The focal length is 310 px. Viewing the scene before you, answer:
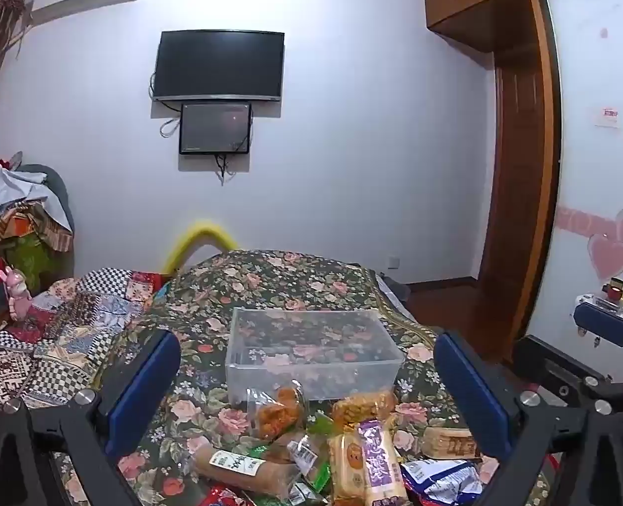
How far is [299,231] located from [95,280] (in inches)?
48.08

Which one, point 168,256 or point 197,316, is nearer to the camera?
point 197,316

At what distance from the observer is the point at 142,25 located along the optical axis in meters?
1.232

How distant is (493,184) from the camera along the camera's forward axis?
82.63 inches

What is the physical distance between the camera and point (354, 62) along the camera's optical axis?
65.04 inches

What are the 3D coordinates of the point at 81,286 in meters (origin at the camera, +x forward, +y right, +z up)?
(0.975, -0.928, -0.142)

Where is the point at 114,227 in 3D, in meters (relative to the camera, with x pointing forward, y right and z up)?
(1.554, -1.181, 0.148)

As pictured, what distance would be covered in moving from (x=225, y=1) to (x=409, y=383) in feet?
6.721

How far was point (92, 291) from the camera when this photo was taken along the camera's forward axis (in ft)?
3.171

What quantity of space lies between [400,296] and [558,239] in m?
0.993

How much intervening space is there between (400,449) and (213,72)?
1.778 meters

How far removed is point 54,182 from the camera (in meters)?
1.290

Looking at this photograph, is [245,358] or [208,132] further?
[208,132]

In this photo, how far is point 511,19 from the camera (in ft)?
3.891

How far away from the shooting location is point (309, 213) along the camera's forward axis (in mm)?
1879

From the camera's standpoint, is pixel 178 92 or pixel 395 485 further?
pixel 178 92

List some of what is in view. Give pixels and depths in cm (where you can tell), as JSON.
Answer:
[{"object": "TV", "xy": [220, 66], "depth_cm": 140.7}, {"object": "roll", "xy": [245, 463], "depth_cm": 25.0}, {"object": "smaller screen", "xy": [216, 128], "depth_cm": 150.4}, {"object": "clear plastic bin", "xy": [314, 354]}]

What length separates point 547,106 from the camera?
964mm
